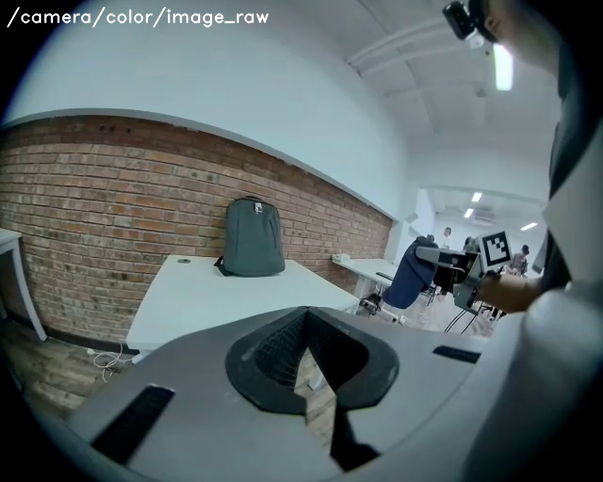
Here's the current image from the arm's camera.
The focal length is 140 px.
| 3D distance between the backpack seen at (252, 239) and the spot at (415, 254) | 58.9 cm |
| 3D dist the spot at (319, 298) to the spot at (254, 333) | 53.5 cm |
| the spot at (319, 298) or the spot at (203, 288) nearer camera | The spot at (203, 288) |
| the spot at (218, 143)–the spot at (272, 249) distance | 66.0 cm |
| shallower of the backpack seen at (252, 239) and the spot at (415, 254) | The spot at (415, 254) |
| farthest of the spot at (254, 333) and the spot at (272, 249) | The spot at (272, 249) |
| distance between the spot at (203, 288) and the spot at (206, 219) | 41.5 cm |
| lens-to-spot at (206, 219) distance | 68.2 cm |
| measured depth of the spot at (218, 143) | 62.2 cm |
